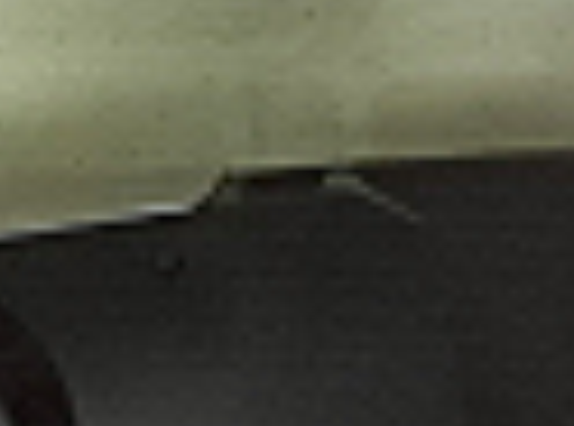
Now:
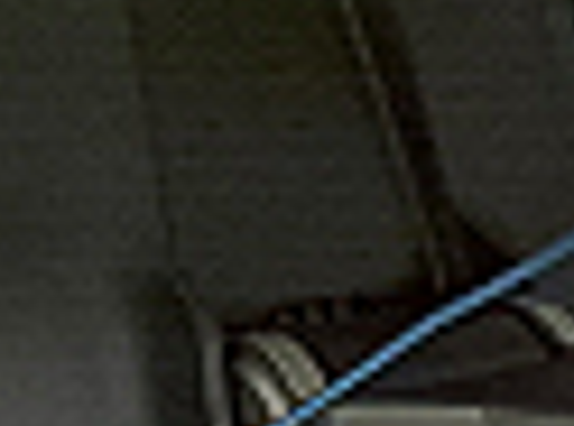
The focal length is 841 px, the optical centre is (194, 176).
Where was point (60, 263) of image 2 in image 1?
out of view
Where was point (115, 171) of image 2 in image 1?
out of view
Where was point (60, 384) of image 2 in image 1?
out of view
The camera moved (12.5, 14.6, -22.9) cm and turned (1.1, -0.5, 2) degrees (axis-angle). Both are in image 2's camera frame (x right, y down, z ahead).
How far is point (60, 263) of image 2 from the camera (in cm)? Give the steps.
In image 1: out of view, so can't triangulate
Estimated depth ~ 43.6 cm
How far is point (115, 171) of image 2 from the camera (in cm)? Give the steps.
In image 1: out of view, so can't triangulate
Estimated depth ~ 45.6 cm
